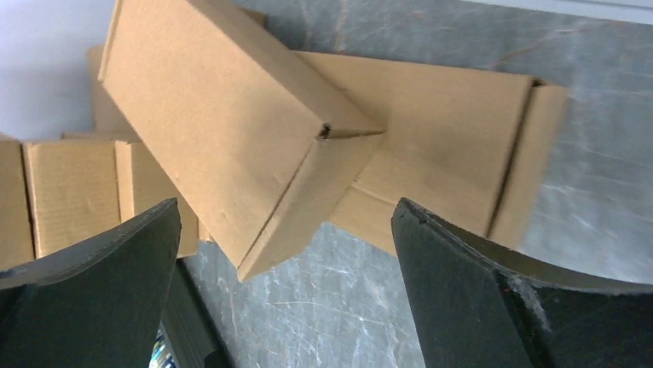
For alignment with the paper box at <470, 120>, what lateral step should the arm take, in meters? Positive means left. -0.076
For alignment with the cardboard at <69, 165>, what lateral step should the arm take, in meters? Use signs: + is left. 0.147
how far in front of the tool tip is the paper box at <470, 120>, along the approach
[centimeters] 2.7
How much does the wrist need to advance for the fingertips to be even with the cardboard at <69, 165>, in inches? 2.9
